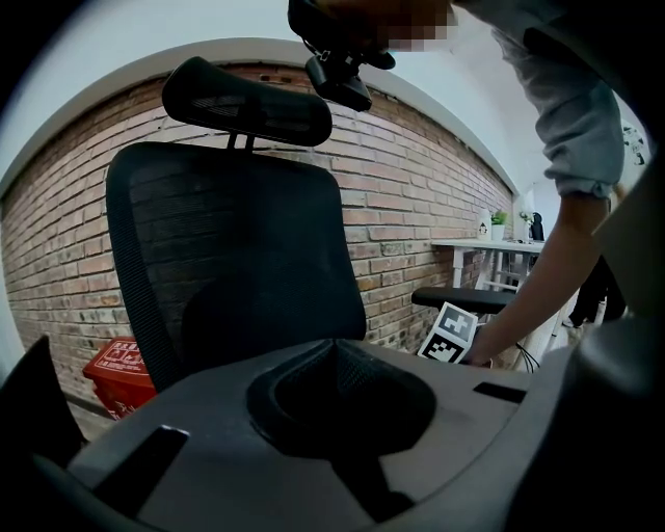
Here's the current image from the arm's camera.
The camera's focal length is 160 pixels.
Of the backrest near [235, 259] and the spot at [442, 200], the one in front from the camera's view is the backrest near [235, 259].
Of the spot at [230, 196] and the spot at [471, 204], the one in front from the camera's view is the spot at [230, 196].
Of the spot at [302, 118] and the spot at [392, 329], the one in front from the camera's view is the spot at [302, 118].
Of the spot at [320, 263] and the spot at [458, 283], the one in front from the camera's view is the spot at [320, 263].
